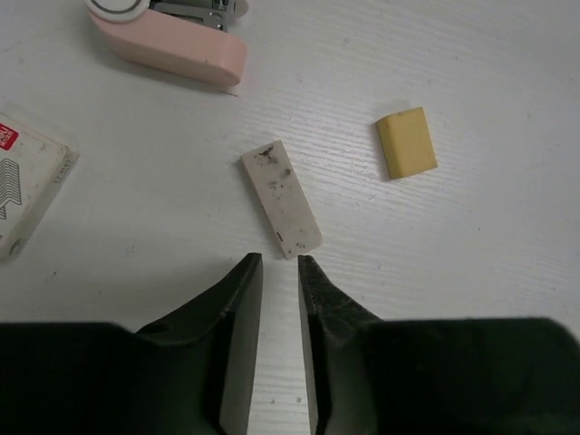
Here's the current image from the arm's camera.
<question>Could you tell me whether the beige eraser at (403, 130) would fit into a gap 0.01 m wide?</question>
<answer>no</answer>
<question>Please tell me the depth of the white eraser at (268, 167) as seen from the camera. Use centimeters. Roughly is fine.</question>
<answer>I'd say 17 cm.</answer>
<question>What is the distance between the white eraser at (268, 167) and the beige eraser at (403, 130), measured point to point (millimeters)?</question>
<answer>Best guess: 70 mm.</answer>
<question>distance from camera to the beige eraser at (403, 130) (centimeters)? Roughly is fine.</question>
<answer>18 cm from the camera.</answer>
